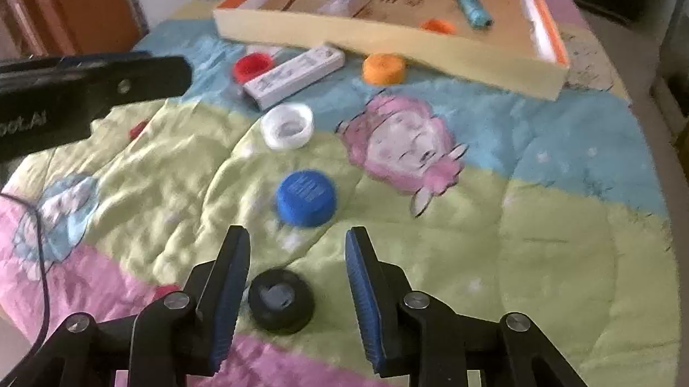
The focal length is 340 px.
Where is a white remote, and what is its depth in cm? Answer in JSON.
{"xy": [294, 76], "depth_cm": 23.7}
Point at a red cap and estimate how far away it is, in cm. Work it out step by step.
Position in the image: (253, 66)
Edges: (232, 76), (271, 55)
Size in the image = √((271 − 232)² + (76 − 55)²) = 44 px
True size ≈ 3.4 cm
Depth = focal length × true size ÷ size in the image = 340 × 3.4 ÷ 44 = 26.3 cm
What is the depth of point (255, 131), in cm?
21.9
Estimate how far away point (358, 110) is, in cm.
22.0
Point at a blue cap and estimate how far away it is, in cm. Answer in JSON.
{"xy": [306, 197], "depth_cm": 16.4}
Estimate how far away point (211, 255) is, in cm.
16.2
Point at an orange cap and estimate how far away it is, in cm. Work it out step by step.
Position in the image: (383, 67)
Edges: (362, 69), (406, 69)
Size in the image = 406 − 362 = 44 px
True size ≈ 3.1 cm
Depth = focal length × true size ÷ size in the image = 340 × 3.1 ÷ 44 = 24.0 cm
